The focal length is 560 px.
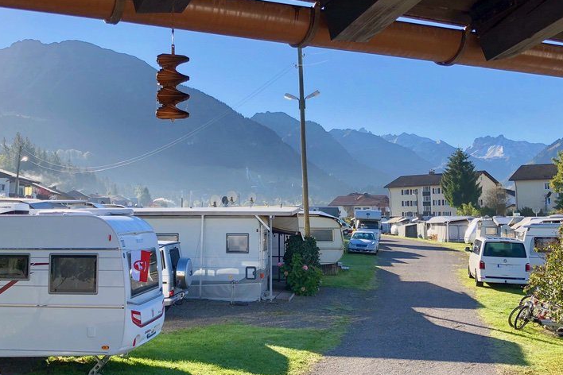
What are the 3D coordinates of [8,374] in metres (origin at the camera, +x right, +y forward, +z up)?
(-4.62, 9.34, -3.16)

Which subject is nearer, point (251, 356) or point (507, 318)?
point (251, 356)

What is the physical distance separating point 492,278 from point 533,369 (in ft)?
37.8

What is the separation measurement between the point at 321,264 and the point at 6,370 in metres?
17.8

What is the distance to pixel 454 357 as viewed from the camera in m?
11.0

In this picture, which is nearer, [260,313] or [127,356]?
[127,356]

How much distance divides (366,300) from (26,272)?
11.7 metres

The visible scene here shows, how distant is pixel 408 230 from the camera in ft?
211

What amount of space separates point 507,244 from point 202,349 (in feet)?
46.9

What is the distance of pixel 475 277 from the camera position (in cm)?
2242

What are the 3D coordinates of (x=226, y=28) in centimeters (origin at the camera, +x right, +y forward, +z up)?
(-35, 353, 102)

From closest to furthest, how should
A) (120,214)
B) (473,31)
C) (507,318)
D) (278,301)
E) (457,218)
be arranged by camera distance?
(473,31)
(120,214)
(507,318)
(278,301)
(457,218)

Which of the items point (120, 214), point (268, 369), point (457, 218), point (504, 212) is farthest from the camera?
point (504, 212)

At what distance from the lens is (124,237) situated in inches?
376

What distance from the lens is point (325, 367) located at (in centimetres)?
1011

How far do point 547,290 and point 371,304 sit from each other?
7368mm

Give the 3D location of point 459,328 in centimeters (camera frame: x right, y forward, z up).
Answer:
(418, 1389, -333)

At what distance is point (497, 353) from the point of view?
11.3 metres

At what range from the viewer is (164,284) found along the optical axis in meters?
15.4

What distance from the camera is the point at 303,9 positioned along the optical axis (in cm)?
375

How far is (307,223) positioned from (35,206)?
12.4 meters

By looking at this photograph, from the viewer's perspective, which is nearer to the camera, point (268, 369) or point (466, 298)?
point (268, 369)

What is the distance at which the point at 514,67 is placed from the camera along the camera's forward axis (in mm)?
4628
